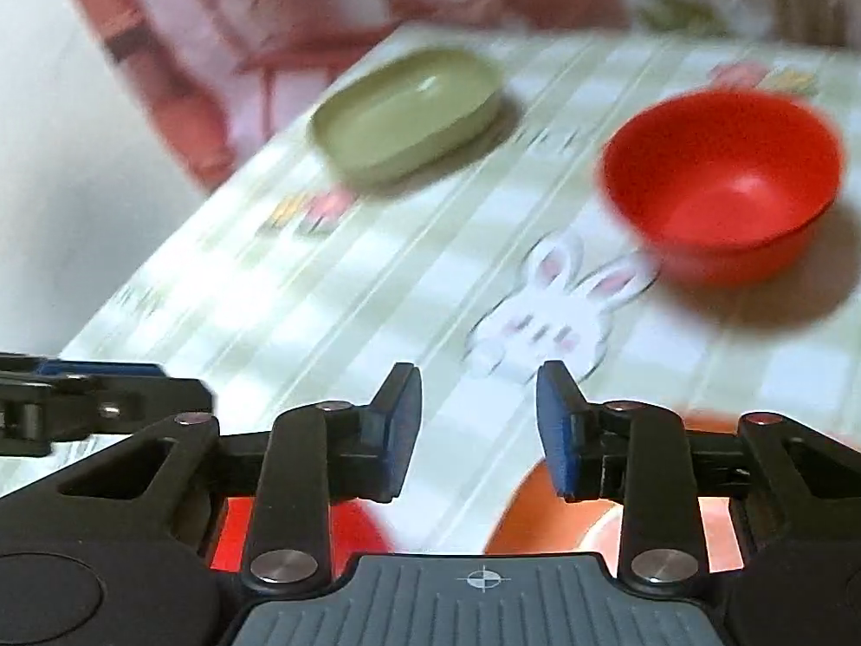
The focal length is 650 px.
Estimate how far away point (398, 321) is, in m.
0.36
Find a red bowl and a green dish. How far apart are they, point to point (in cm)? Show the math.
Red bowl: pixel (724, 184), depth ≈ 32.8 cm
Green dish: pixel (430, 101), depth ≈ 51.5 cm
Difference across the image ≈ 18.5 cm
Depth difference = 51.5 - 32.8 = 18.7 cm
Straight-line distance = sqrt(difference across the image^2 + depth difference^2) = sqrt(18.5^2 + 18.7^2) = 26.3 cm
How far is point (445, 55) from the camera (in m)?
0.52
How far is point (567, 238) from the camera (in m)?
0.36
